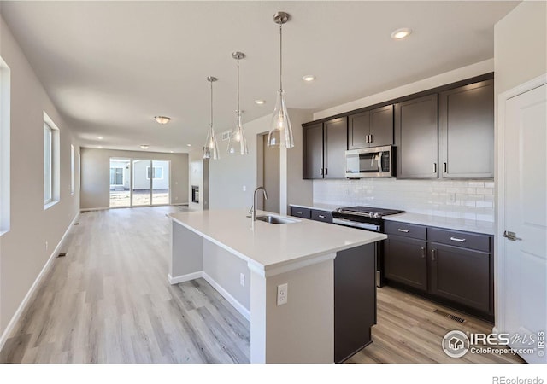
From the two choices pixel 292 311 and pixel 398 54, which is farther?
pixel 398 54

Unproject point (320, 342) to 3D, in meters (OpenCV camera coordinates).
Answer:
(0.31, 0.99, 1.73)

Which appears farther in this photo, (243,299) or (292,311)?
(243,299)

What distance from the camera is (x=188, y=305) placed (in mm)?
2770

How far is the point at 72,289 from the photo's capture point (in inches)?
123

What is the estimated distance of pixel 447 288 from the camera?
267 cm

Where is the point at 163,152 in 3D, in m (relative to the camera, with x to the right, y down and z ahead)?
(-4.93, -1.79, 11.84)

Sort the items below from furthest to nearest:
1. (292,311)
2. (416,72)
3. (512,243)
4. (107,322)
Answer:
(416,72)
(107,322)
(512,243)
(292,311)

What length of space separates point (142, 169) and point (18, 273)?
10093mm

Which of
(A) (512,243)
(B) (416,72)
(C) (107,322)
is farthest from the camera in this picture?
(B) (416,72)

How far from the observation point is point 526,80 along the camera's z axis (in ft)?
6.07

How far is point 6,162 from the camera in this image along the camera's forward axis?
2301 millimetres

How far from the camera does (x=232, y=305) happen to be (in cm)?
273

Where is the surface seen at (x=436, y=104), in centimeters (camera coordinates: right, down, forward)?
(182, -98, 295)

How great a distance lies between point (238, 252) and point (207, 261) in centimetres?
194

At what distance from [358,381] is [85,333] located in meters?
2.28

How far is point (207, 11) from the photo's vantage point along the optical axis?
78.7 inches

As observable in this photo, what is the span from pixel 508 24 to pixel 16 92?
4.30m

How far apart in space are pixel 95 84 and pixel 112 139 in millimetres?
5355

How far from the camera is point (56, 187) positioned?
501 cm

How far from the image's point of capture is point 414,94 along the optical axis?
316 cm

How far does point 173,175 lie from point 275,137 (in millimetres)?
11001
